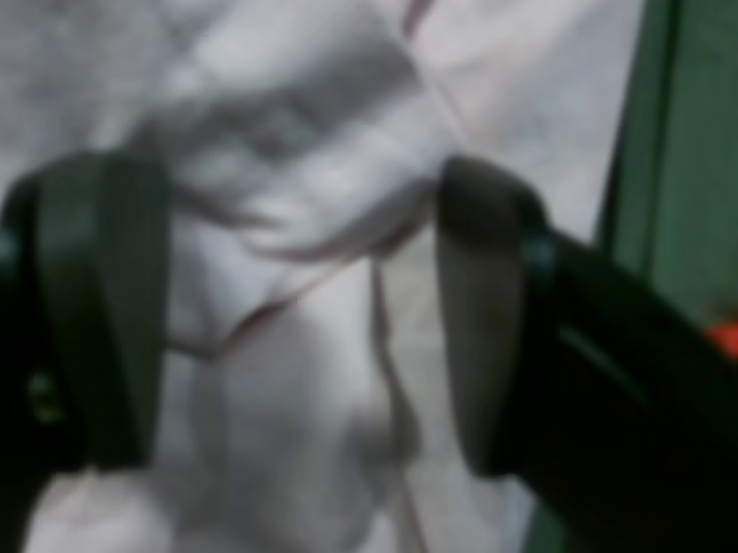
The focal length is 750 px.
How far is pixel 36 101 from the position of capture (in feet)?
0.35

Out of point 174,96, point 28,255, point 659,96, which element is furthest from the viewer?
point 659,96

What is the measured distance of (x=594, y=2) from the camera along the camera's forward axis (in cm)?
12.9

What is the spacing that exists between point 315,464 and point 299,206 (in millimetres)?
39

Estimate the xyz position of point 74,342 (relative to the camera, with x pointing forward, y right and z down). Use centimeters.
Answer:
(7.8, -3.2, 0.7)

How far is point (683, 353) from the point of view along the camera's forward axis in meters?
0.07

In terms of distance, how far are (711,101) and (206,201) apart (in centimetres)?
8.8

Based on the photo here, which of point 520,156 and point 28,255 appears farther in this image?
point 520,156

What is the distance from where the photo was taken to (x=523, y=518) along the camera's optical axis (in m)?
0.12

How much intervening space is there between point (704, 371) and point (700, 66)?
8.1 cm

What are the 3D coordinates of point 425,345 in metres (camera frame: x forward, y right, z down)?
(0.115, 0.008, 0.010)

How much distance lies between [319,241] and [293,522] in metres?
0.04

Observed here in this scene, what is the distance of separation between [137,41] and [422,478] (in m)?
0.08

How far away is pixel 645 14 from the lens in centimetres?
13.2

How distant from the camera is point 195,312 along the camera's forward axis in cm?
11.0

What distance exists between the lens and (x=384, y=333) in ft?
0.38

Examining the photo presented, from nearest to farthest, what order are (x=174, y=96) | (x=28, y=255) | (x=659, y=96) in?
(x=28, y=255), (x=174, y=96), (x=659, y=96)

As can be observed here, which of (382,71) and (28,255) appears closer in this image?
(28,255)

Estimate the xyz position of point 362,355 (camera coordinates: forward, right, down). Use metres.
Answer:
(0.114, -0.001, 0.012)

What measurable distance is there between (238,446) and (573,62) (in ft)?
0.27

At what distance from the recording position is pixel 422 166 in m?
0.11

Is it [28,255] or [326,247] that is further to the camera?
[326,247]

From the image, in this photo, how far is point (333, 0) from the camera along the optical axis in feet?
0.37
